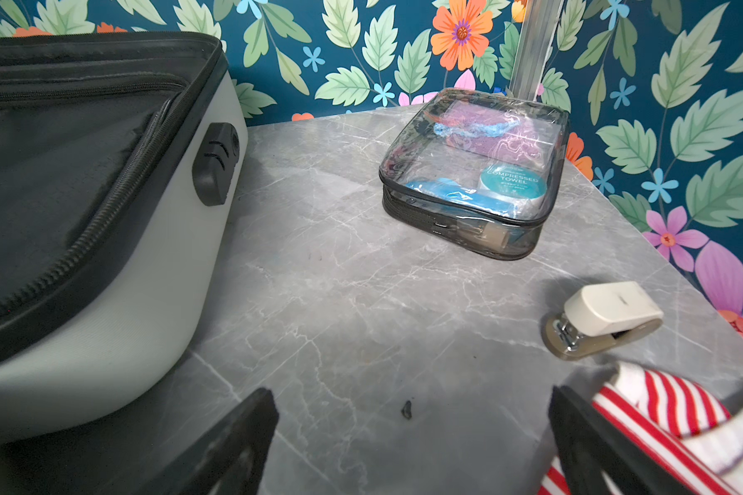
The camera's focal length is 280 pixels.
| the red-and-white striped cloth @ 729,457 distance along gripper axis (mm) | 17 |
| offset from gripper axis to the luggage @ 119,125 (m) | 0.217 to the left, 0.066 up |
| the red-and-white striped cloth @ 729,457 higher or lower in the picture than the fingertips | lower |
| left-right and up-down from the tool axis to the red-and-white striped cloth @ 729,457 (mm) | 165 to the right, 69 down |
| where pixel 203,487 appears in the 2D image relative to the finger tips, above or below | below |
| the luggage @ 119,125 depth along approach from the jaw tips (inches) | 6.6 |
